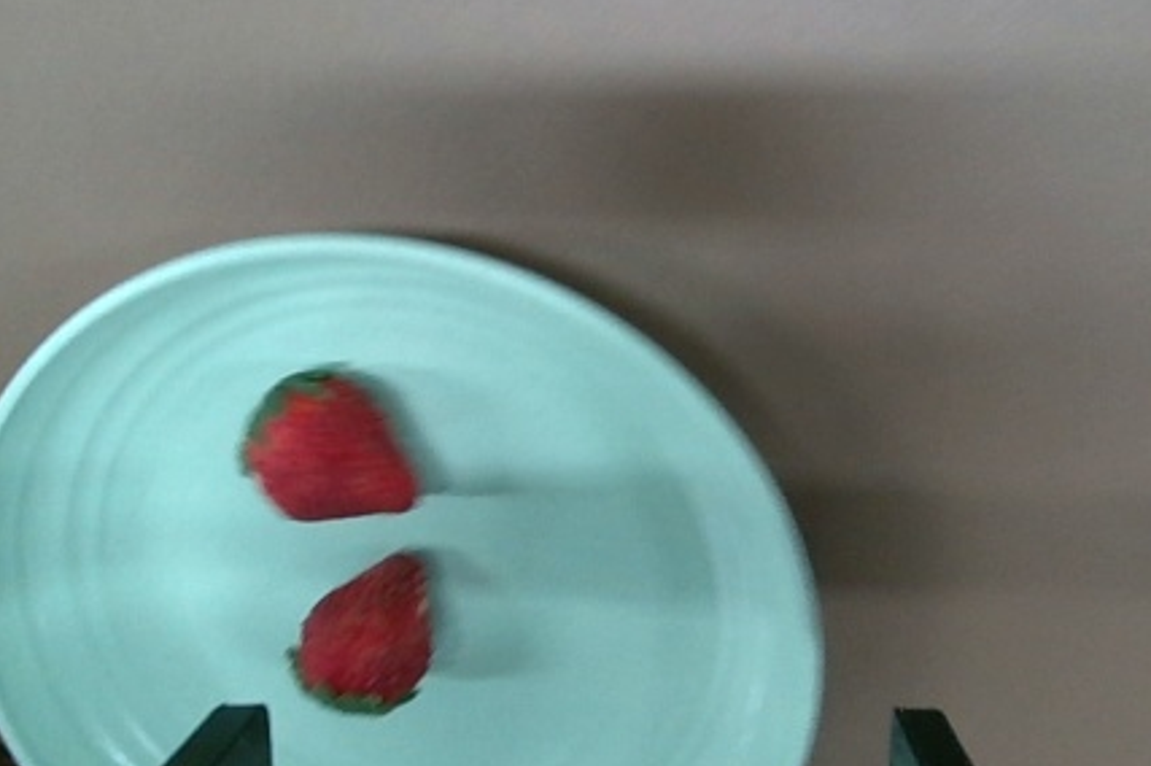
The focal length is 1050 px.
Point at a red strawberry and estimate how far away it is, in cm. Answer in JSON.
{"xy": [322, 451], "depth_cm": 22.3}
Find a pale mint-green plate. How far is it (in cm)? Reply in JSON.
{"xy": [597, 753], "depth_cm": 25.7}
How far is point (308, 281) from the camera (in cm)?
21.6
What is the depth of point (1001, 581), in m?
0.242
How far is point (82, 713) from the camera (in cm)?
25.0
